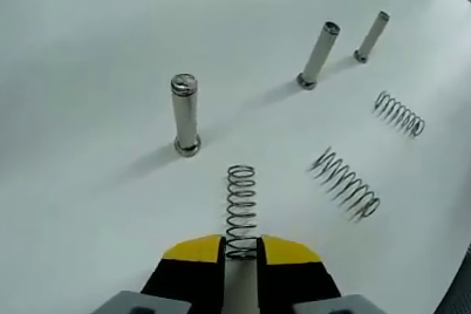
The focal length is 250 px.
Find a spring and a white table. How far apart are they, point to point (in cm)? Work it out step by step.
Spring: at (241, 203), depth ≈ 13.8 cm
White table: at (53, 65), depth ≈ 17.2 cm
Gap in the image plane ≈ 20.1 cm
Depth gap = 17.2 - 13.8 = 3.4 cm
Distance = √(gap in the image plane² + depth gap²) = √(20.1² + 3.4²) = 20.4 cm
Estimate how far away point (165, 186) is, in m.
0.136
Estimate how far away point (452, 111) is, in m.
0.224
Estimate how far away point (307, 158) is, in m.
0.161
